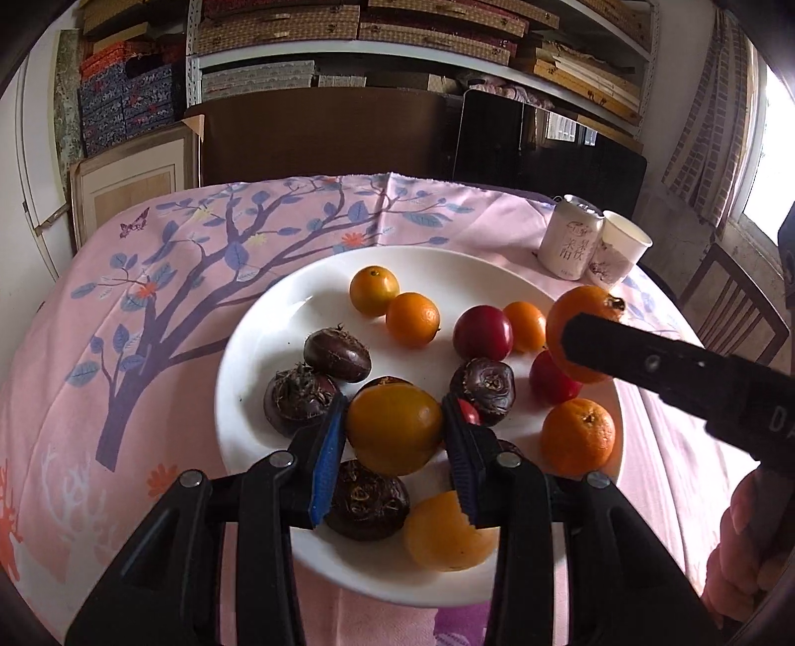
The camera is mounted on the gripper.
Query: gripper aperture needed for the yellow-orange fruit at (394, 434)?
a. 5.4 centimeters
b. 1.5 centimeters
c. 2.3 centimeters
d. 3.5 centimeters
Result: d
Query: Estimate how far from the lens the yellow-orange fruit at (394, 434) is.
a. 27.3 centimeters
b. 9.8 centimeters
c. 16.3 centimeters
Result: b
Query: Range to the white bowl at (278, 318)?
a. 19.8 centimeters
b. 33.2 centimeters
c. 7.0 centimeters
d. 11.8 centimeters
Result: a
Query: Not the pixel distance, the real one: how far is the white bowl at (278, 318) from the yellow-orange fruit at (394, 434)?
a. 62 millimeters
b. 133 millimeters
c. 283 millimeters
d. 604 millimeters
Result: b
